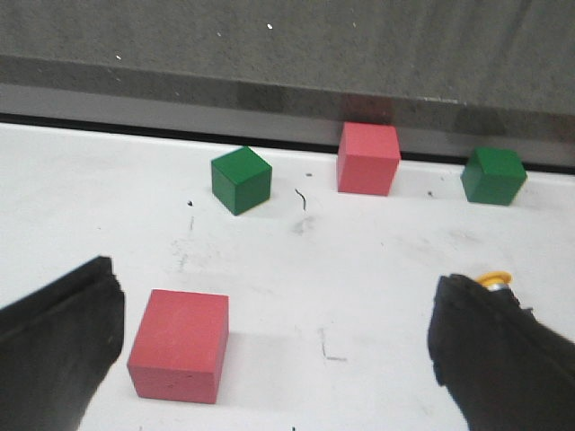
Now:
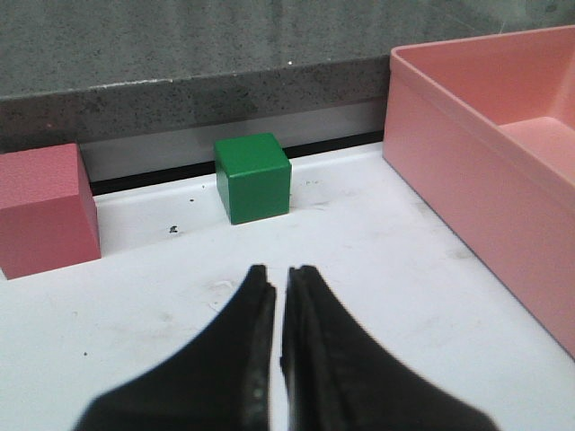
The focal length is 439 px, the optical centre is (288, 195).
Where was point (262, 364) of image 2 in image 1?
on the gripper
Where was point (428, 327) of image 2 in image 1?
out of view
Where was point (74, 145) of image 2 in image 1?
[394, 128]
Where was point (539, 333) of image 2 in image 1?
out of view
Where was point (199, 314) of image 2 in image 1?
[445, 247]
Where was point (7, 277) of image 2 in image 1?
[337, 190]
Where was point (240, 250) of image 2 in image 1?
[472, 220]
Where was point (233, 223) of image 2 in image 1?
[468, 201]
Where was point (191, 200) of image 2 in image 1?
[442, 179]
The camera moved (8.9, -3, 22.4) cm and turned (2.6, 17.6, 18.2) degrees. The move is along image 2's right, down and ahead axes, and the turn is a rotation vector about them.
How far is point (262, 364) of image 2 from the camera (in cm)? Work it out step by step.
Same point in image 1: it moves with the camera, so can't triangulate
Depth by eye ≈ 7.9 cm
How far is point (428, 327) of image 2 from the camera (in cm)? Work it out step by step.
Same point in image 1: out of view, so can't triangulate
Depth by eye ≈ 28.3 cm
